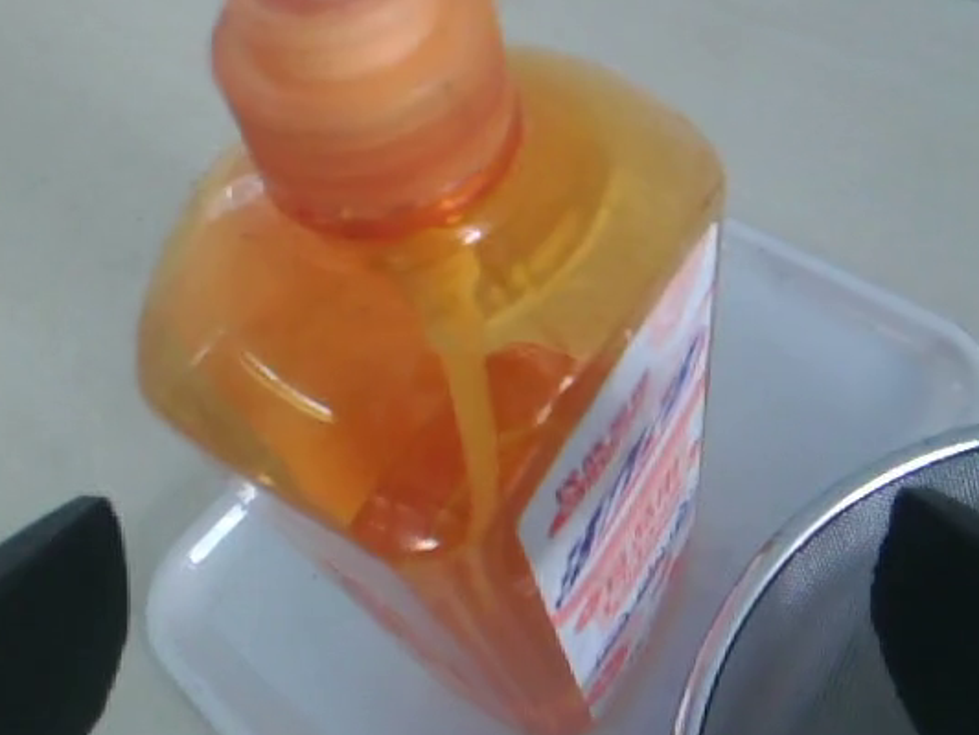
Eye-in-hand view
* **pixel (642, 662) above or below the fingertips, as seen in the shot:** below
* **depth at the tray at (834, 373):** 0.324 m
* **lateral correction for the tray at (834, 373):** right
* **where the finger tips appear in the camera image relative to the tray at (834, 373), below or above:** below
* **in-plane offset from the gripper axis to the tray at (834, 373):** right 0.120 m and down 0.061 m
